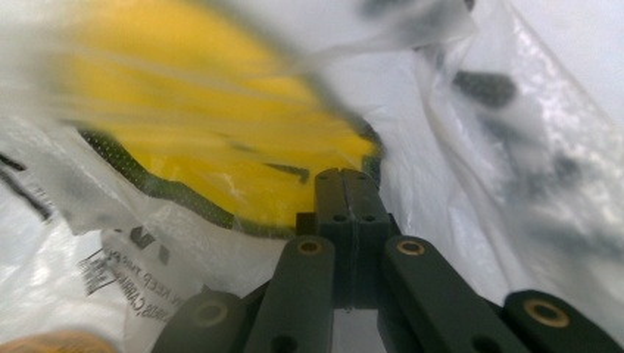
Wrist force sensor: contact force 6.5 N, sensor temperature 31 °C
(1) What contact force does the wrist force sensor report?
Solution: The wrist force sensor reports a contact force of 6.5 N.
(2) What depth would a depth sensor at the camera report for the spot at (131, 187)?
Solution: 10.2 centimetres
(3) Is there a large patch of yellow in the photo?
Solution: Yes, there is.
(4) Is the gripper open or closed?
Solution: The gripper is closed.
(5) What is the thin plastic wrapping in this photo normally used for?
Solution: Packaging and protecting goods
(6) How far from the camera would you say the spot at (221, 125) is?
Solution: 11.0 centimetres
(7) What's the range from the camera to the spot at (398, 113)?
Solution: 11.5 centimetres
